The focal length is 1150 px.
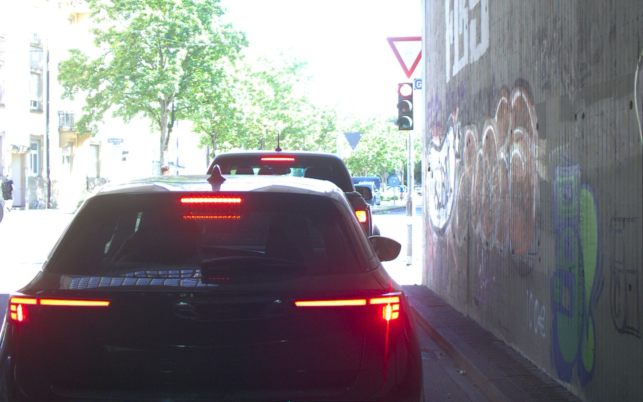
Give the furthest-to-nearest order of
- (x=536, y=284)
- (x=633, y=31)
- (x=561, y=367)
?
(x=536, y=284) → (x=561, y=367) → (x=633, y=31)

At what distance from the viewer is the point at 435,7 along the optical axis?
1551cm

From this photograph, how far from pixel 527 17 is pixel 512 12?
629mm

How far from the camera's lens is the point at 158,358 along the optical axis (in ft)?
14.0

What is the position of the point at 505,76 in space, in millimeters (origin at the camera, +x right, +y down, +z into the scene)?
(1669, -1068, 10289)

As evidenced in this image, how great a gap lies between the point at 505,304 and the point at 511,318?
1.11ft

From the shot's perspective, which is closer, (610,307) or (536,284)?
(610,307)

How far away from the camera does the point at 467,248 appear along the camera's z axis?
12705mm

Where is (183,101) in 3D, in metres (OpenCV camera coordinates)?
(-7.06, -4.91, 59.60)

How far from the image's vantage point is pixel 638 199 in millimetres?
6266

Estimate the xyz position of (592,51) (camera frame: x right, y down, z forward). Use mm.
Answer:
(1725, -912, 7249)

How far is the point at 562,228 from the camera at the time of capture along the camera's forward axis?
8.10m

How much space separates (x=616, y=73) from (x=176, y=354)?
11.7 feet

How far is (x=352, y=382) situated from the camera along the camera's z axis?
14.2 ft

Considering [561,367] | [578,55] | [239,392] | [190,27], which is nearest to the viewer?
[239,392]

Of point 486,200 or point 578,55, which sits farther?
point 486,200

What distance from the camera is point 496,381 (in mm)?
8545

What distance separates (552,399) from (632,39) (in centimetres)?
254

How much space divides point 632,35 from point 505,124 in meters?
3.84

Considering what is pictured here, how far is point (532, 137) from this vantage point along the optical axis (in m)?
9.11

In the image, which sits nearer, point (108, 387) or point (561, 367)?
point (108, 387)

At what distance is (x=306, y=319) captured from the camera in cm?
428

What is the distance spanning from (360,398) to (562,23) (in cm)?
447
